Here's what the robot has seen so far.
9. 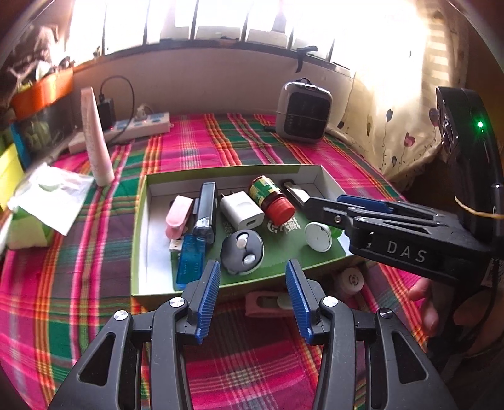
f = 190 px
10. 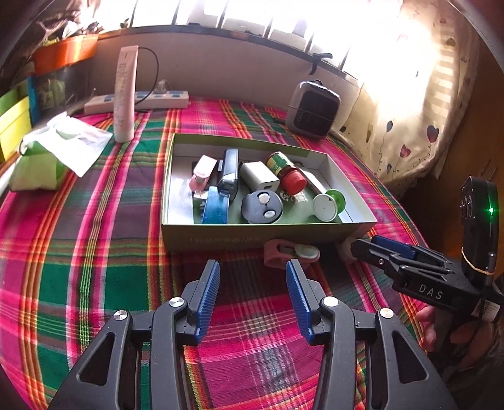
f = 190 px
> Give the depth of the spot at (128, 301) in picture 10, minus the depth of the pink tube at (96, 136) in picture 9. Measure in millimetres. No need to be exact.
-63
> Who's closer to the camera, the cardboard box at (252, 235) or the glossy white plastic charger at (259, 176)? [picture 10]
cardboard box
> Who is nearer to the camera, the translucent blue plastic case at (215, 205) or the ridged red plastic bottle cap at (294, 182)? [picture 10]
translucent blue plastic case
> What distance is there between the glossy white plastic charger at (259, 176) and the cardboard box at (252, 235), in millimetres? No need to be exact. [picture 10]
86
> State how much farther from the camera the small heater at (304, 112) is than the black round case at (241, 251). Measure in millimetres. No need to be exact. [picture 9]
189
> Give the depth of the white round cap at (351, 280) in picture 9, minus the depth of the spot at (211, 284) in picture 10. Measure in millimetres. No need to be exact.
65
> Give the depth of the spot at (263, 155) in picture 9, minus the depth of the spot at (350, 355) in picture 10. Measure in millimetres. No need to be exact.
294
